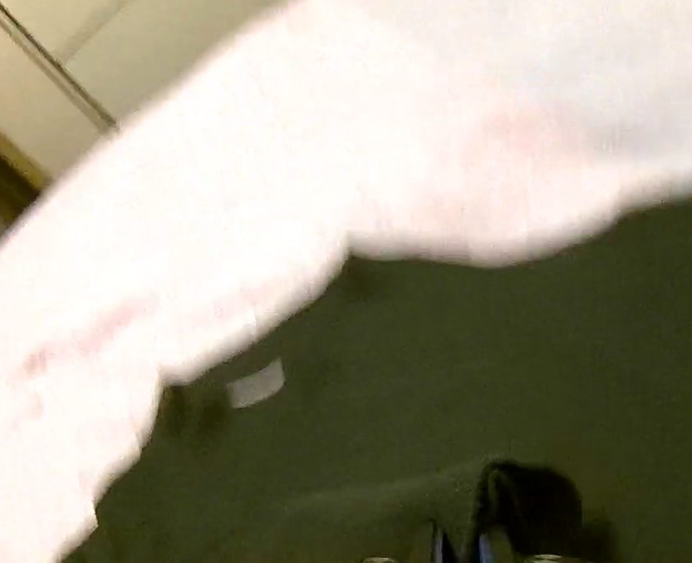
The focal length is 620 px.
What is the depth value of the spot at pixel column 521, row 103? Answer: 0.353 m.
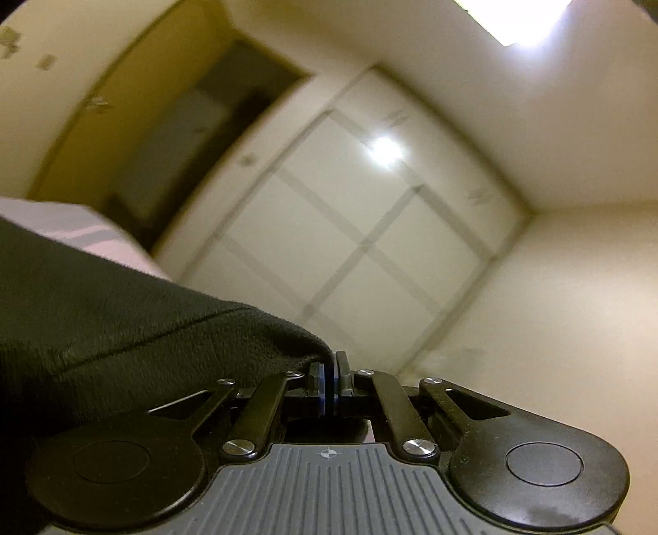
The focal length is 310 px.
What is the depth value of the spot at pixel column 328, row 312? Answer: 2.405 m.
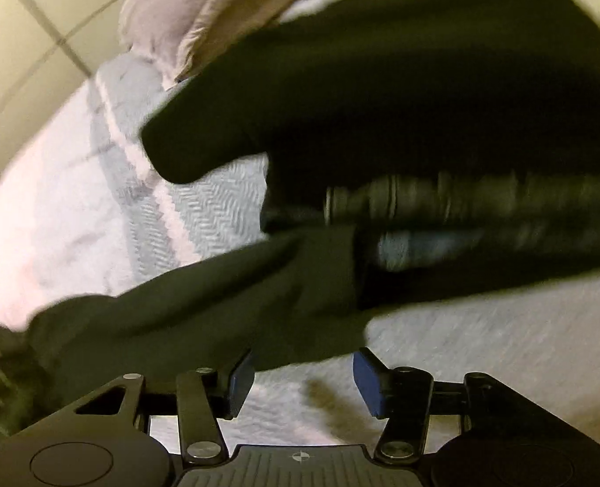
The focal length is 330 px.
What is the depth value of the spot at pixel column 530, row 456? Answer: 0.041 m.
